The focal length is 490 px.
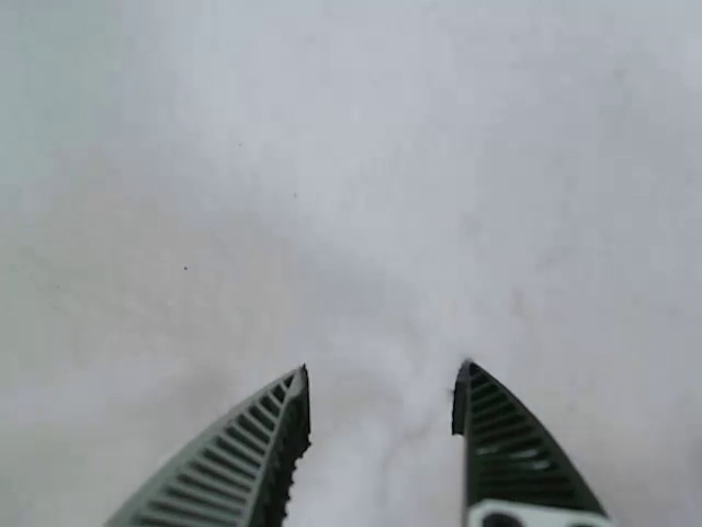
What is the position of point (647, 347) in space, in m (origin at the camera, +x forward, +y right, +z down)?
(0.151, 0.090, 0.025)

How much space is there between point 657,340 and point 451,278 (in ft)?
0.218

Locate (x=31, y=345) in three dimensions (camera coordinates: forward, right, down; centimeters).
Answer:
(14.0, -9.0, 2.2)

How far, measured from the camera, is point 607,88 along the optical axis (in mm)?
152

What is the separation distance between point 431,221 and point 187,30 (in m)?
0.090

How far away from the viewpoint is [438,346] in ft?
0.483

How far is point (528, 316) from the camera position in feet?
0.489

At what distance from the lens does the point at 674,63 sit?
154 mm

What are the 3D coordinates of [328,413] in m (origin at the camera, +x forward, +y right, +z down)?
(0.145, -0.007, 0.043)

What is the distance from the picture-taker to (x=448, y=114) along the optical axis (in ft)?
0.489

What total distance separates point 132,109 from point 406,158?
0.080 metres

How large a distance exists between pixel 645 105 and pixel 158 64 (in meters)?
0.146

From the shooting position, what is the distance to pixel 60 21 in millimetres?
141

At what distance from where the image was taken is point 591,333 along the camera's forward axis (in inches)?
5.92

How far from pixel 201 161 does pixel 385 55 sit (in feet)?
0.206

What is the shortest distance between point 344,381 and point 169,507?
72mm

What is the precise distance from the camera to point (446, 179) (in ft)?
0.487

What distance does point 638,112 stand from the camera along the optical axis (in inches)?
6.01
